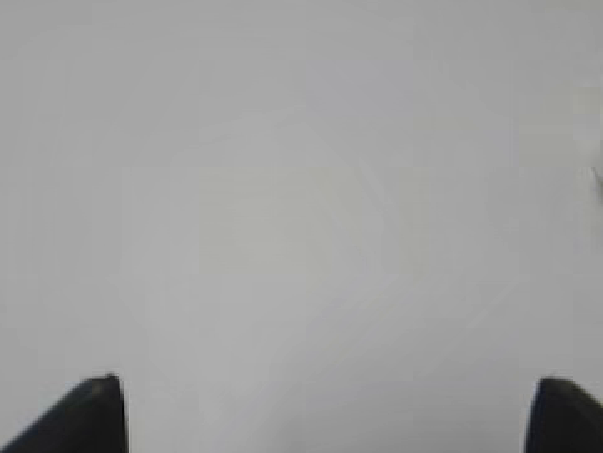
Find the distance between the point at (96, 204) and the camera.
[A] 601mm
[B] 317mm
[B]
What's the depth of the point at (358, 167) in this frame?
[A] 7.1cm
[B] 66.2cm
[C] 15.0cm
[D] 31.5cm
[D]
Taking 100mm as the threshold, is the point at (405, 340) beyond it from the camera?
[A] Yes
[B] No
[A]
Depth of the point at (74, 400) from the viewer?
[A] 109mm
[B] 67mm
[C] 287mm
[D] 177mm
[A]
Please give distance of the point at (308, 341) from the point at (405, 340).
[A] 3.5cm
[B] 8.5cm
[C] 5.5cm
[A]
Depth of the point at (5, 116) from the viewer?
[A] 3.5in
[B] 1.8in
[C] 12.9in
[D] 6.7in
[C]
